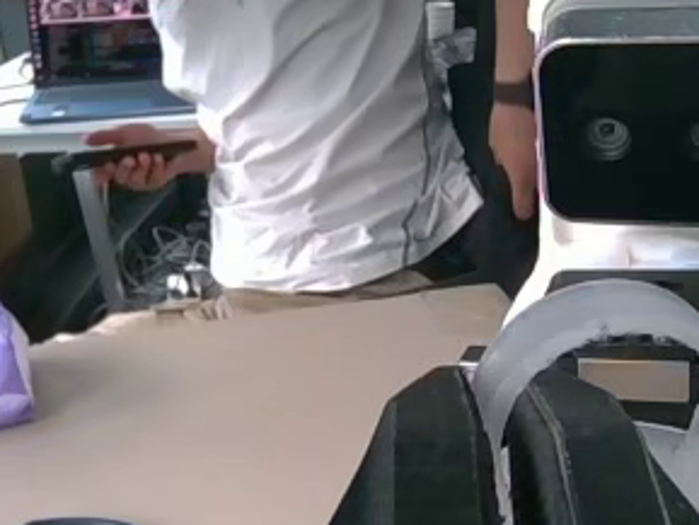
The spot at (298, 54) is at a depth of 973 mm.
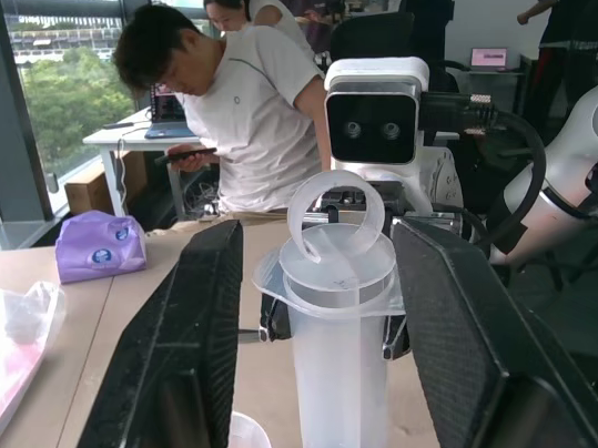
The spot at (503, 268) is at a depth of 380 mm.
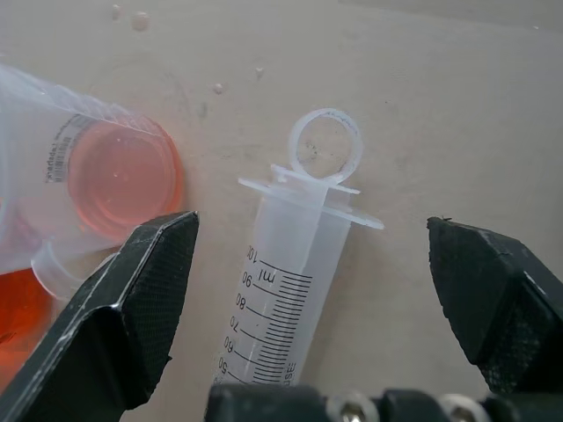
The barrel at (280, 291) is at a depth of 128 mm.
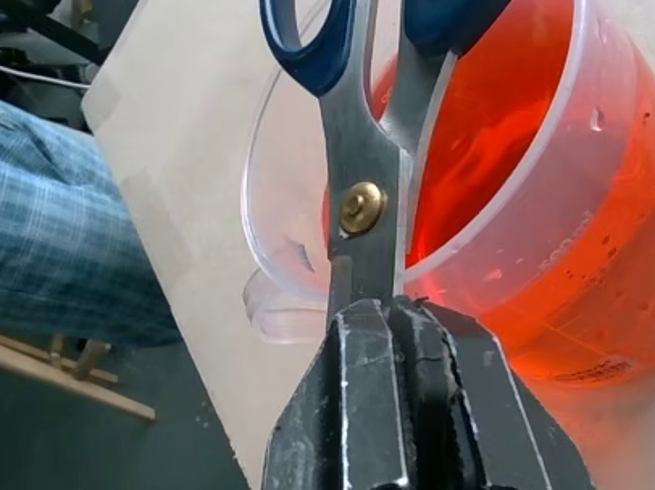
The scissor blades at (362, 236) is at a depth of 100 mm.
